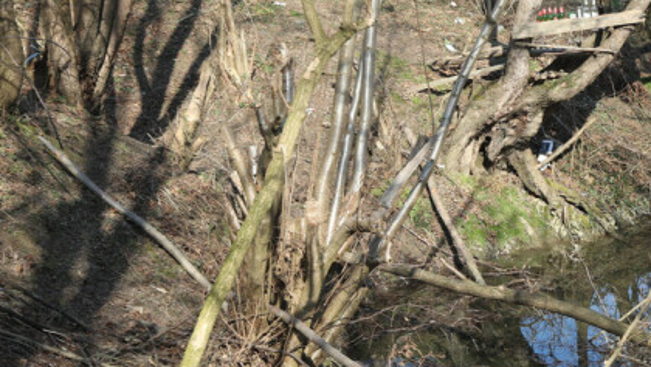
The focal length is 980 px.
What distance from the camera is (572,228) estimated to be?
11.6 meters

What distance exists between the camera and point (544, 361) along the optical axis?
846cm

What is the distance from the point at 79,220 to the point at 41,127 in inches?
59.1

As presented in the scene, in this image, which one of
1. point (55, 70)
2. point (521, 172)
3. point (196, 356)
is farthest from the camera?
point (521, 172)

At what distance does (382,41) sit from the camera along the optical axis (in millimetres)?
13844

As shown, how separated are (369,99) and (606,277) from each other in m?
5.26

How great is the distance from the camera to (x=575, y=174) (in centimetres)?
1238

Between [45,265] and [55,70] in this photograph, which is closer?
[45,265]

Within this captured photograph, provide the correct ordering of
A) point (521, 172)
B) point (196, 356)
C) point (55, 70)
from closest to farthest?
point (196, 356)
point (55, 70)
point (521, 172)

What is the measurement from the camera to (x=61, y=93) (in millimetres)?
10021

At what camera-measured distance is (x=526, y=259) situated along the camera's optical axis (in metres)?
10.9

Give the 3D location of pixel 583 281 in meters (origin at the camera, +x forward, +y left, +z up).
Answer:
(10.34, -2.77, -1.06)

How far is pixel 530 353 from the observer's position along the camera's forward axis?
862 cm

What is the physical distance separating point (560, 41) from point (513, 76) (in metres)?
1.10

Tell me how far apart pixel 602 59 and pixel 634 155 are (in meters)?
1.66

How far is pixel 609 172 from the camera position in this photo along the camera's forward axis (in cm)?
1241

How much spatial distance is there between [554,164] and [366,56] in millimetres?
6697

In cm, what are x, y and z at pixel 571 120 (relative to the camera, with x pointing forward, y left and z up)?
(1287, -329, 85)

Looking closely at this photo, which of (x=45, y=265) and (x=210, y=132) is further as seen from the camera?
(x=210, y=132)

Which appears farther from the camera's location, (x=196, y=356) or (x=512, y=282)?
(x=512, y=282)

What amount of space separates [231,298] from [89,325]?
103 centimetres

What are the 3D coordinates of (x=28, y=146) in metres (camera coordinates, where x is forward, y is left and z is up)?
(8.72, 2.42, 0.32)

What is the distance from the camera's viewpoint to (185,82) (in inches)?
473
